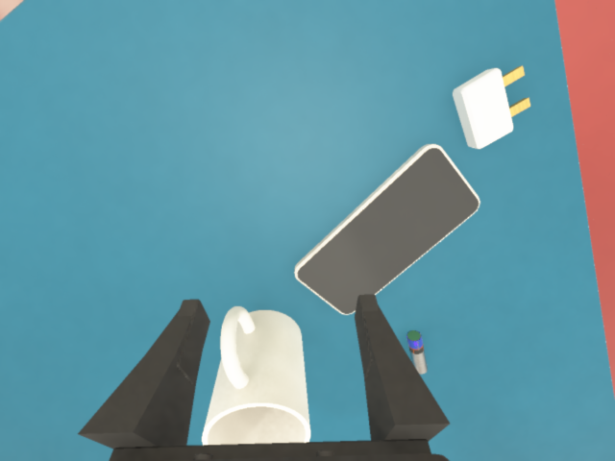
### From where this photo was taken, how far away is the battery at [417, 351]?
Options: 139 millimeters | 531 millimeters | 272 millimeters
272 millimeters

### Relative to the camera, is the mug at [260, 382] nearer than the phone at [389, 230]?
Options: No | Yes
Yes

### What's the distance from my viewpoint to the charger at [487, 107]?
Options: 1237 millimeters | 184 millimeters | 655 millimeters | 347 millimeters
184 millimeters

### How far is the point at [280, 242] from me, looking through this camera?
Options: 226 millimeters | 1987 millimeters | 467 millimeters | 963 millimeters
226 millimeters

### what is the distance from camera to the point at [523, 344] minus the distance to the point at [37, 325]
Options: 33 millimeters | 66 millimeters
66 millimeters

### Of the point at [82, 387] and the point at [465, 137], which lies nearer to the camera?
Options: the point at [465, 137] | the point at [82, 387]
the point at [465, 137]

### Estimate depth: the point at [597, 146].
Options: 756 millimeters | 1085 millimeters
1085 millimeters

### What's the distance to the point at [145, 178] from the camera position?
Options: 385 millimeters | 756 millimeters | 196 millimeters | 1483 millimeters
196 millimeters

